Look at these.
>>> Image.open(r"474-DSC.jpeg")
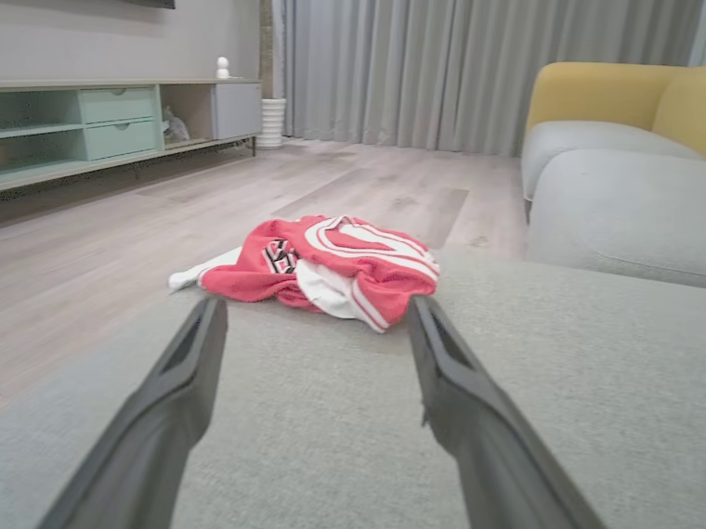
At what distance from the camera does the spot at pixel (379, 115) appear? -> 384 centimeters, roughly.
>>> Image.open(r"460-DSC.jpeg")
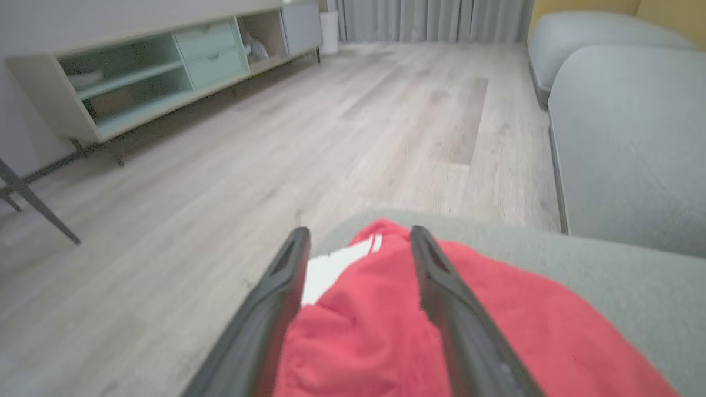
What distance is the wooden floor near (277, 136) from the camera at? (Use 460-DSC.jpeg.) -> Estimated at 148 centimeters.
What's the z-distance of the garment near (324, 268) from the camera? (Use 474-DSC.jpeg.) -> About 36 centimeters.
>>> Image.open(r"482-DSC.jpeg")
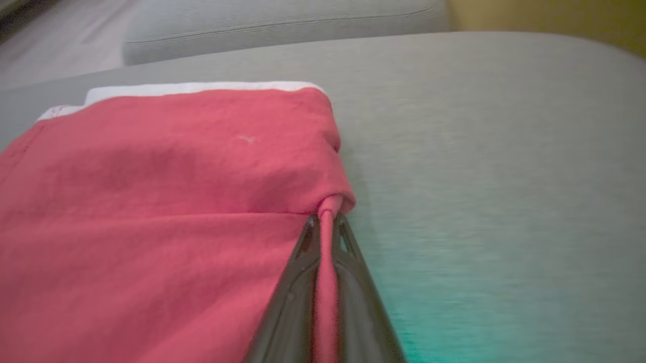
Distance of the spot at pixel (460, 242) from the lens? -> Roughly 12 centimeters.
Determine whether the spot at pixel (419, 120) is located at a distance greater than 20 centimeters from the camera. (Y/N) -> N
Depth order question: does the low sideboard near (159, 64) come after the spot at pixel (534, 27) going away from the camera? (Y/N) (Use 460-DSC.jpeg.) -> N
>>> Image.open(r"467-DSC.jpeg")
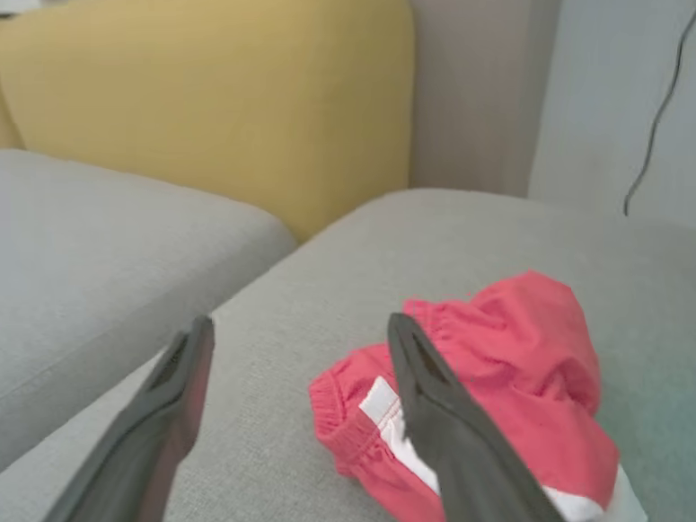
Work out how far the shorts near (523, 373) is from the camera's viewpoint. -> Close to 21 centimeters.
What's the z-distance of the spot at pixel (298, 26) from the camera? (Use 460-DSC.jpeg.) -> Approximately 229 centimeters.
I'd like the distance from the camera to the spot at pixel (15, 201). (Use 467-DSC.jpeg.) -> Its depth is about 72 centimeters.
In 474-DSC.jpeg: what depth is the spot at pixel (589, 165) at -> Close to 123 centimeters.
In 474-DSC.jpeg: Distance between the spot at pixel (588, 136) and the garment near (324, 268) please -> The distance is about 189 centimeters.
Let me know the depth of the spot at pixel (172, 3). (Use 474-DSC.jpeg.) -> Roughly 246 centimeters.
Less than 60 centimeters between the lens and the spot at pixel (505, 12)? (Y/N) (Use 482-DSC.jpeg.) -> Y
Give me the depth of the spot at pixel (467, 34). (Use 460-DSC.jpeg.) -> Roughly 302 centimeters from the viewpoint.
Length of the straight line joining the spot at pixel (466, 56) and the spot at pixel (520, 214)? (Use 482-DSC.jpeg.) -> ~16 centimeters
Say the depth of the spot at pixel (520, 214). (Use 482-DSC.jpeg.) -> Somewhere near 12 centimeters.
